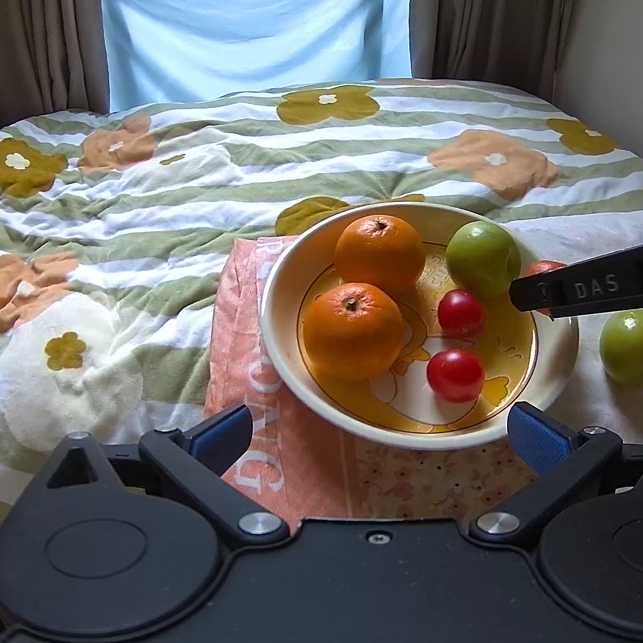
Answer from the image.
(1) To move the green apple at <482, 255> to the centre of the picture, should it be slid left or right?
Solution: Left
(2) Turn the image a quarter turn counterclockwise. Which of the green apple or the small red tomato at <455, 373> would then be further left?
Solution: The green apple
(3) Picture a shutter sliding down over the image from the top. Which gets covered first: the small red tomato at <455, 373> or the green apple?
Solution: The green apple
